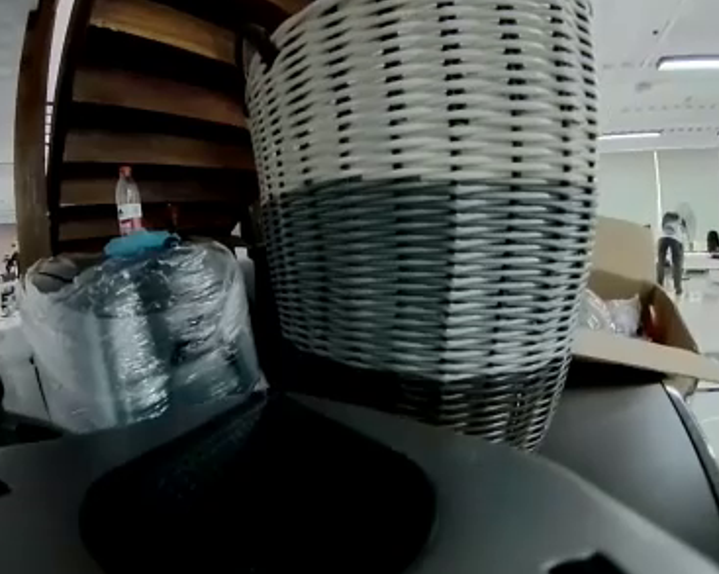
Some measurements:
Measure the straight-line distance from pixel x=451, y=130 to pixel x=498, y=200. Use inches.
2.1 in.
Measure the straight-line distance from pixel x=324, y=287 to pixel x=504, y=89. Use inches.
7.6 in.
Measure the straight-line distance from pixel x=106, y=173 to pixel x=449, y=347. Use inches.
61.7 in.
